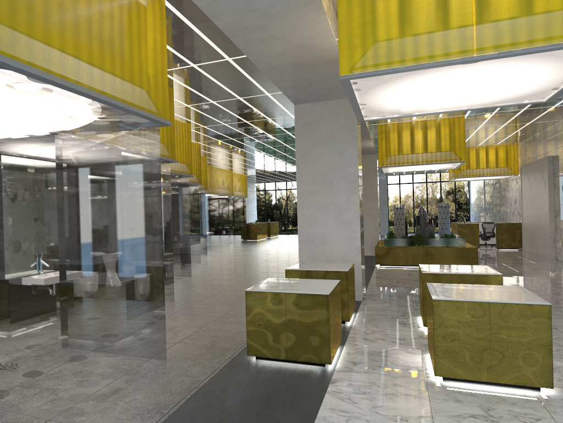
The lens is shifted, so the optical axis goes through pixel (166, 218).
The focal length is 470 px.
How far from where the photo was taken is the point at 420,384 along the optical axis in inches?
249

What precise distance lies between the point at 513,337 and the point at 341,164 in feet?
23.7

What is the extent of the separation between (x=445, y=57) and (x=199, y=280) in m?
12.5

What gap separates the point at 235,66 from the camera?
36.9 feet

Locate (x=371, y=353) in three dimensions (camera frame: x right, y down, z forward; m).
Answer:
(3.37, 2.23, 7.76)

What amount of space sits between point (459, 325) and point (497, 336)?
43 cm

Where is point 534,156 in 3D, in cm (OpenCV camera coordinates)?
(1825, -307, 2331)

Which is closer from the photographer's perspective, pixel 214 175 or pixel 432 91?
pixel 432 91

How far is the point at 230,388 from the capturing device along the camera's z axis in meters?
6.41

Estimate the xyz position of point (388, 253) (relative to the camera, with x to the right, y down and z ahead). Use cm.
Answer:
(919, 145, 1954)

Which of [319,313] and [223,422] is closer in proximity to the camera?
[223,422]

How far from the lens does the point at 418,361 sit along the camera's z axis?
7330 millimetres

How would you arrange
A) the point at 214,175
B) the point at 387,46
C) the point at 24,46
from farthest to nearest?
the point at 214,175 → the point at 387,46 → the point at 24,46

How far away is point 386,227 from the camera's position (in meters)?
44.9

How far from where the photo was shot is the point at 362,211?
1322 cm

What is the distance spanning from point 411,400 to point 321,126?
8489 millimetres

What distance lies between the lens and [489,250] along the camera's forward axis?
26114 millimetres

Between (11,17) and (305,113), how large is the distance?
9.95 m

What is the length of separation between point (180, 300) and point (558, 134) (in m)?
18.4

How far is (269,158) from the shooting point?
98.2 feet

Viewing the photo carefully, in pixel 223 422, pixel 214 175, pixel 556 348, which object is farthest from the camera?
pixel 214 175

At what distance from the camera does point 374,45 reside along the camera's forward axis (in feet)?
20.0

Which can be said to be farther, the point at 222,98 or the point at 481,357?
the point at 222,98
